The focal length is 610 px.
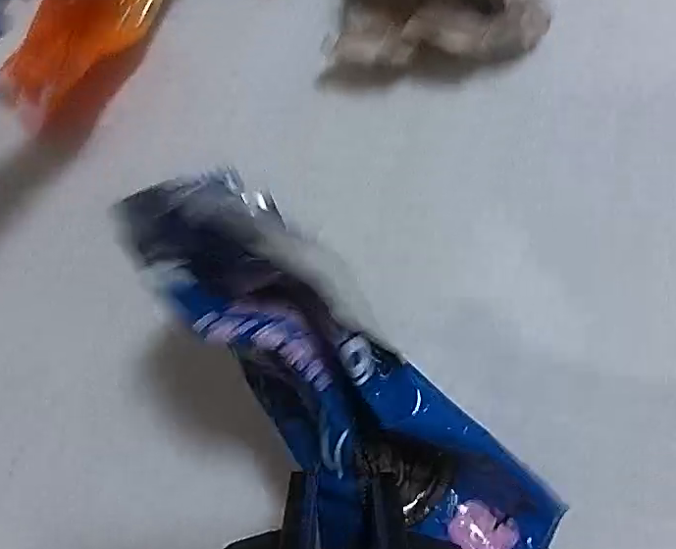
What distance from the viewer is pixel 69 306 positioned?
215mm

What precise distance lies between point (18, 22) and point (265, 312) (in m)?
0.314

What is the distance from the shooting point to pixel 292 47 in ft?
0.761

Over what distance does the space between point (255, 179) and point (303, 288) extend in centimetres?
8.0

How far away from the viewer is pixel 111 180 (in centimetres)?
23.3

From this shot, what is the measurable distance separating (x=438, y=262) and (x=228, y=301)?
67 mm

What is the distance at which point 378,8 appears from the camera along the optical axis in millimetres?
214

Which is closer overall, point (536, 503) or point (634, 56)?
point (536, 503)

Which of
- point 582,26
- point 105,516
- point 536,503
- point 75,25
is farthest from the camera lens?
point 75,25

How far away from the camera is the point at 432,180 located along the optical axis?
0.189 meters

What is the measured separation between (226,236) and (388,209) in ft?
0.209

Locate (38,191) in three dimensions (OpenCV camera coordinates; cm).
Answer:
(-13.4, -4.0, 24.7)

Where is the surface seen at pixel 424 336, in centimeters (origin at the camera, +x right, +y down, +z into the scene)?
(2.5, 1.8, 17.0)

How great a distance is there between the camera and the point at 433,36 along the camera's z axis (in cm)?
20.3

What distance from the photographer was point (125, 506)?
0.175 metres

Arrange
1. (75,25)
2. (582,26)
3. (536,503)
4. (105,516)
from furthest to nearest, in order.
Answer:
(75,25)
(582,26)
(105,516)
(536,503)

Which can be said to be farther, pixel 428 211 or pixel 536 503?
pixel 428 211

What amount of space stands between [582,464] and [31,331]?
0.660 ft

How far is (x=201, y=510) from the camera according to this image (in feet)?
0.550

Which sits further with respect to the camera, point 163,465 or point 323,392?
point 163,465

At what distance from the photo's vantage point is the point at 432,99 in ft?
0.663

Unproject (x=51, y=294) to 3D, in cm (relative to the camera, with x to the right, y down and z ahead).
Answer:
(-11.3, 0.6, 22.0)
